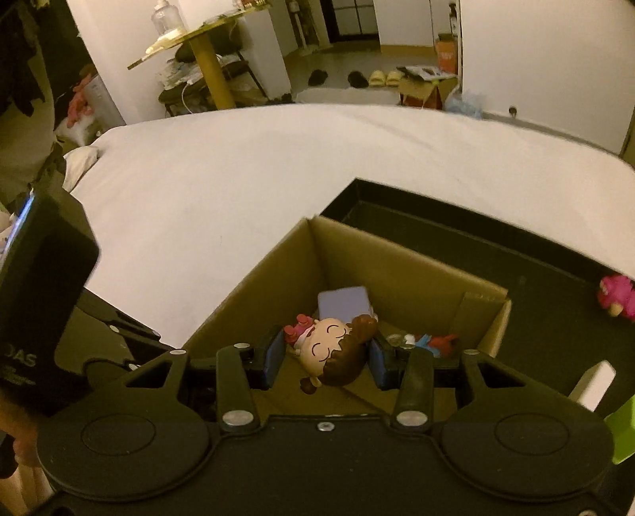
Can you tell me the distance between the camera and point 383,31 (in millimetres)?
1821

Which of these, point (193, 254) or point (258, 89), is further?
point (258, 89)

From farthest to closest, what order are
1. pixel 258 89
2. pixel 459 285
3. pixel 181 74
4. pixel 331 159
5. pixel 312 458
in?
1. pixel 258 89
2. pixel 181 74
3. pixel 331 159
4. pixel 459 285
5. pixel 312 458

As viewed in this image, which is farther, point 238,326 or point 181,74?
point 181,74

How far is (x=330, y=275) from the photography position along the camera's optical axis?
0.250 m

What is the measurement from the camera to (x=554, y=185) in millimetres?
302

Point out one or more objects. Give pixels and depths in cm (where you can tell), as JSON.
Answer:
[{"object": "pink plush toy", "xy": [617, 296]}, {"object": "green block", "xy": [626, 428]}, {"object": "box", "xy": [397, 273], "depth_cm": 19.5}, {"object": "white bed", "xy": [258, 174], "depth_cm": 44.2}]

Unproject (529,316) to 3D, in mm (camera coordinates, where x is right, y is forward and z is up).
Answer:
(185, 223, -48)

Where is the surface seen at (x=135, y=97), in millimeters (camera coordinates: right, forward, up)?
(-1055, 1178, 913)

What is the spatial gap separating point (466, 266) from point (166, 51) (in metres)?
1.871

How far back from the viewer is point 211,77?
2.791 feet

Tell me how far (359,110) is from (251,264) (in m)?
0.363

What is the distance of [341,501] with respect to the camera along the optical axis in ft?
0.117

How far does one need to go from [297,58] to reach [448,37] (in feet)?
4.881

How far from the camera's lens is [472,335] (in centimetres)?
17.6

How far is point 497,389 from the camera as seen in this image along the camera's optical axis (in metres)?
0.060

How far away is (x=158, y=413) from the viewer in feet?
0.170

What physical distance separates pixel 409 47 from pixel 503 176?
2.250 m
